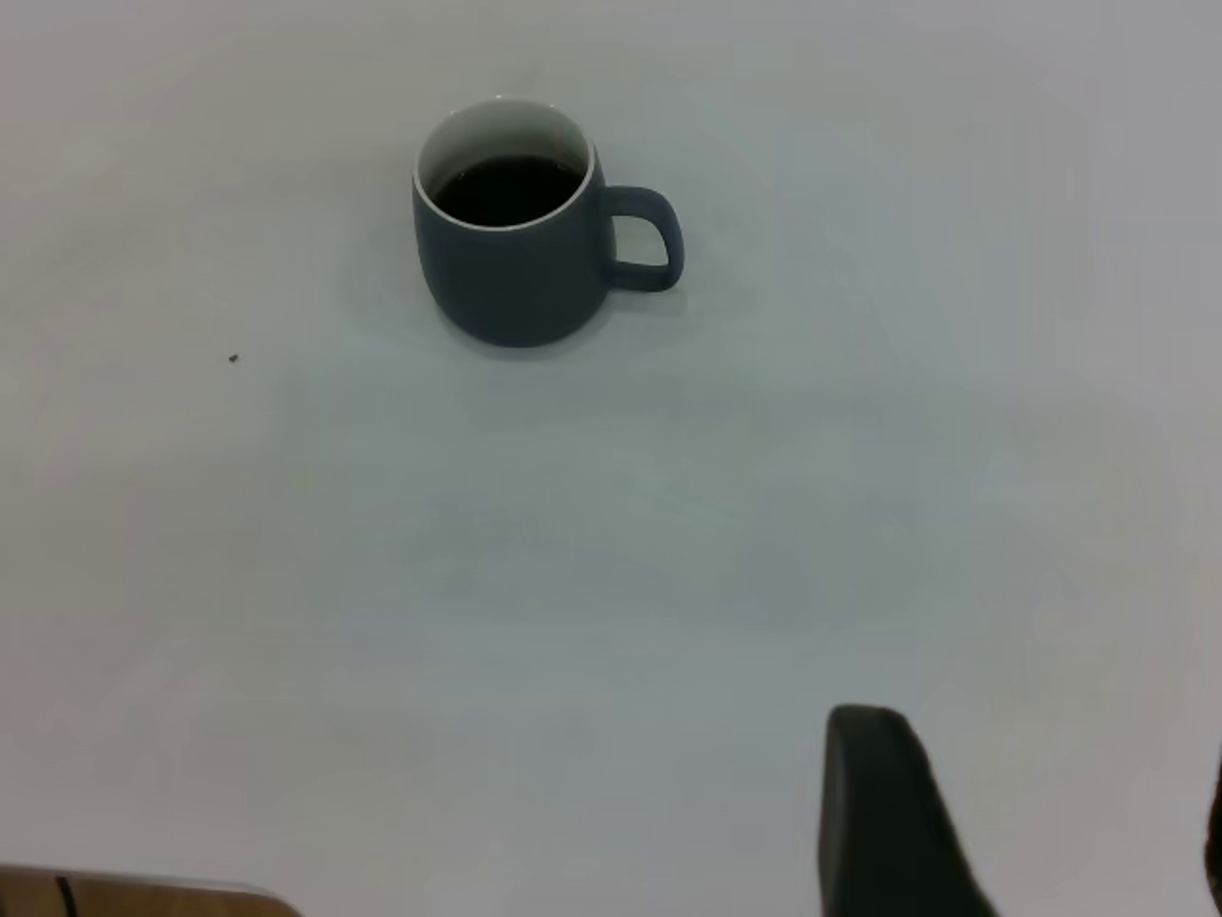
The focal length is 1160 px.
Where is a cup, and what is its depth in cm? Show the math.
Location: (506, 260)
Edges: (482, 104), (585, 321)
Size in pixels = √((585 − 482)² + (321 − 104)²) = 240 px
Real size ≈ 10.6 cm
Depth = focal length × real size / size in pixels = 1160 × 10.6 / 240 = 51.2 cm
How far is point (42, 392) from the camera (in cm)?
49.8
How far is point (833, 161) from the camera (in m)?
0.560
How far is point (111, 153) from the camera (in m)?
0.560
